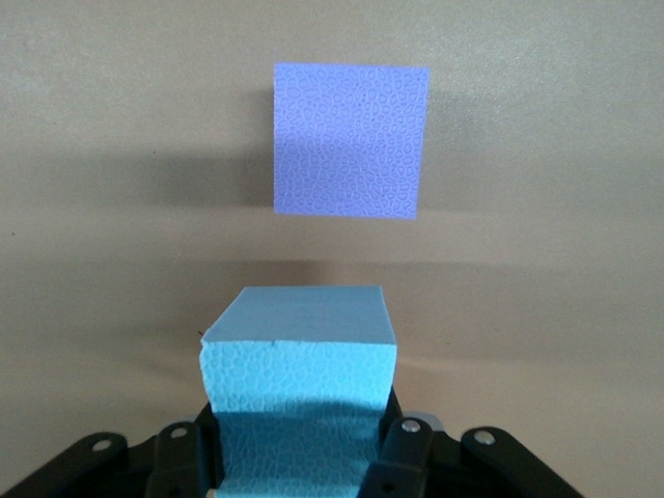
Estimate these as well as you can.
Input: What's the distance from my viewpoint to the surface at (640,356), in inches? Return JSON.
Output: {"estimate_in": 9.6}
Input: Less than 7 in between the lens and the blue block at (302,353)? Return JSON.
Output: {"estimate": true}
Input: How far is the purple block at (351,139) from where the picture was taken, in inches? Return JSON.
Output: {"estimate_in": 5.9}
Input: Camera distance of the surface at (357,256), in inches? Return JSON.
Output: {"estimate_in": 9.1}
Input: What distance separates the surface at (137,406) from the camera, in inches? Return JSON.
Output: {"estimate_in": 10.5}
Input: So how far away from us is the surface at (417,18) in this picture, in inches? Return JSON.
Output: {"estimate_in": 7.6}
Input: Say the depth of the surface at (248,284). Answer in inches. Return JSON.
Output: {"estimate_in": 9.3}
